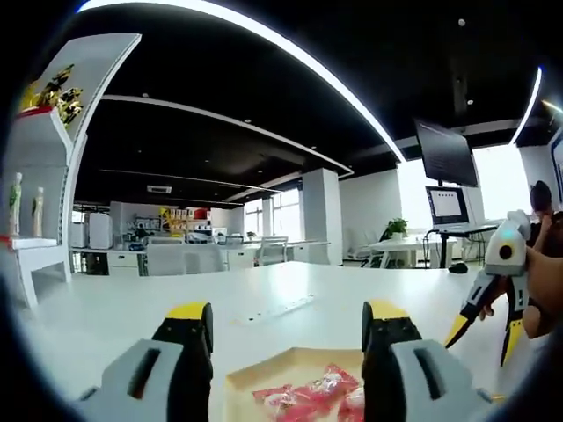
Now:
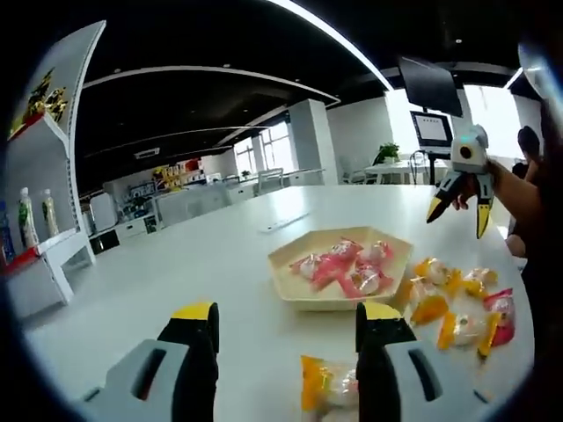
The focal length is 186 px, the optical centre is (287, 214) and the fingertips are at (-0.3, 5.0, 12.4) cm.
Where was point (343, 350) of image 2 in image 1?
out of view
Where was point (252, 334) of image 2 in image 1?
out of view
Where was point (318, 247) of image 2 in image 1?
[297, 369]
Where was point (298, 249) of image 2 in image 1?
[269, 370]
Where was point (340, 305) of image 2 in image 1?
out of view
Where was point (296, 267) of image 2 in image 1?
[260, 398]
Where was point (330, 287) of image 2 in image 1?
out of view
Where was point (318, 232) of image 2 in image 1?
[301, 350]
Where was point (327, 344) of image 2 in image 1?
out of view
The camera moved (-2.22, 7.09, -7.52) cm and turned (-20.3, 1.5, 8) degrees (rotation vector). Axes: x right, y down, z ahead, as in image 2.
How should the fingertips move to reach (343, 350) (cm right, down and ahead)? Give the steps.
In image 1: out of view, so can't triangulate
Depth by eye ≈ 12.8 cm
Right of the camera ≈ 5.0 cm
Down from the camera ≈ 12.3 cm
From the fingertips = (right, down, depth) - fingertips = (5.0, 12.3, 12.8) - (-0.3, 5.0, 12.4) = (5.3, 7.3, 0.4) cm
Between the fingers? no
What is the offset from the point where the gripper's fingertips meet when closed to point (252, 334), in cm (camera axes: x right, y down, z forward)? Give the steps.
In image 1: out of view, so can't triangulate
Depth by eye ≈ 16.6 cm
Right of the camera ≈ -3.7 cm
Down from the camera ≈ 12.8 cm
From the fingertips = (right, down, depth) - fingertips = (-3.7, 12.8, 16.6) - (-0.3, 5.0, 12.4) = (-3.4, 7.8, 4.2) cm
Between the fingers? no
